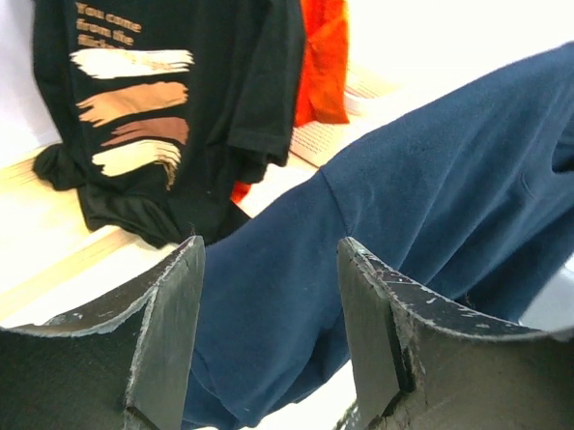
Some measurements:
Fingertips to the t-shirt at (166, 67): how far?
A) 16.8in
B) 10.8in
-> A
